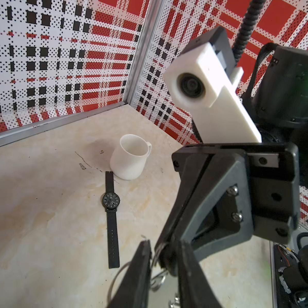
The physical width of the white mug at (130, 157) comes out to 8.6 centimetres.
